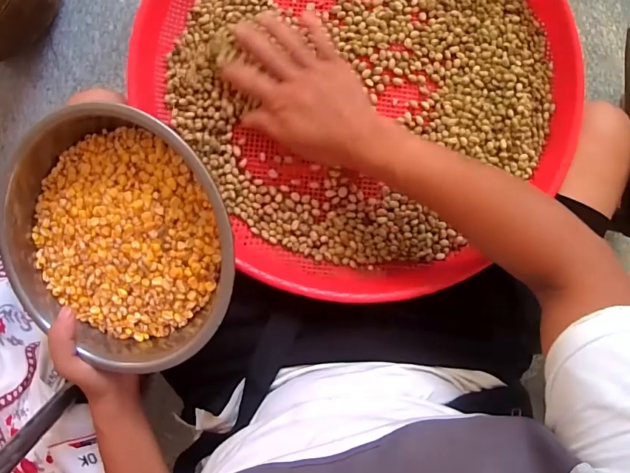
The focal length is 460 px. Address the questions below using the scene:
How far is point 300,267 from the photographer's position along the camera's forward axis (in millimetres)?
480

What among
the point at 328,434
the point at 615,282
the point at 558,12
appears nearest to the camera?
the point at 615,282

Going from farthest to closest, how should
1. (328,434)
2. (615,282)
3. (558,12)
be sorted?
1. (558,12)
2. (328,434)
3. (615,282)

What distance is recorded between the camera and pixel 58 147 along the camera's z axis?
374mm

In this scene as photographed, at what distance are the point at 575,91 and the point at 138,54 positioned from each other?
1.531 feet

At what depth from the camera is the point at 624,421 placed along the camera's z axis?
8.18 inches

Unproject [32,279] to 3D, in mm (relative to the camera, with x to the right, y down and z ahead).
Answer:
(-279, 49, 386)

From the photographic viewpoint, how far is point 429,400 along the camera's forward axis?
15.76 inches

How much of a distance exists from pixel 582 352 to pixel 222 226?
267 mm

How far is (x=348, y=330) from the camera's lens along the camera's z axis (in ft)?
1.48

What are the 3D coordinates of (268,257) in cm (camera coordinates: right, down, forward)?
(-4.8, 2.2, 47.1)

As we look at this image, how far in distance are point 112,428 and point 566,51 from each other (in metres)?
0.62

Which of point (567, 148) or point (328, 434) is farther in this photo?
point (567, 148)

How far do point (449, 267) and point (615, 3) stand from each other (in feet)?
2.85

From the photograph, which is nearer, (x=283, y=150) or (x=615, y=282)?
(x=615, y=282)

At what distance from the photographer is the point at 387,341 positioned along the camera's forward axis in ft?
1.48

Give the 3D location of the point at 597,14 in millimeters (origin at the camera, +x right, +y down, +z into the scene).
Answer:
(645, -498, 804)

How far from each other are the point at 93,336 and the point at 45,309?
0.190ft

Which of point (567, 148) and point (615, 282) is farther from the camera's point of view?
point (567, 148)

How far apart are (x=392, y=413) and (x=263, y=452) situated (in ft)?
0.36

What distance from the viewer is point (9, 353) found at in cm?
44.1

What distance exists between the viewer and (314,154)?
438mm

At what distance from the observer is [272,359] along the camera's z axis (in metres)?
0.45
